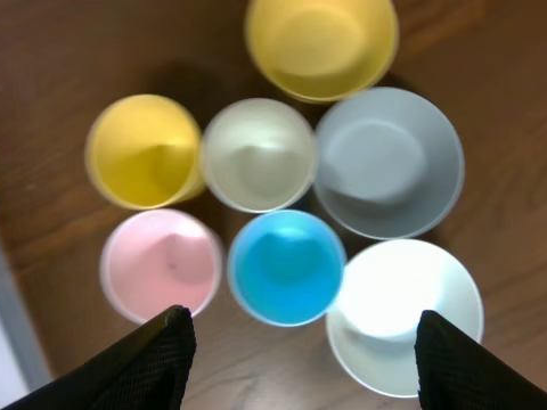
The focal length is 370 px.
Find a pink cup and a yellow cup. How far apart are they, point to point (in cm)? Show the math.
Pink cup: at (162, 249), depth ≈ 32.1 cm
Yellow cup: at (321, 41), depth ≈ 34.1 cm
Offset across the image ≈ 23.6 cm
Depth offset = 34.1 − 32.1 = 2.0 cm
Distance = √(offset across the image² + depth offset²) = √(23.6² + 2.0²) = 23.7 cm
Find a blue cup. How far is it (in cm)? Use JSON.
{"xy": [286, 261], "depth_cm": 32.6}
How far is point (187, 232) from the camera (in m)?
0.326
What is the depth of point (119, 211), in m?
0.329
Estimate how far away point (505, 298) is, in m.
0.329
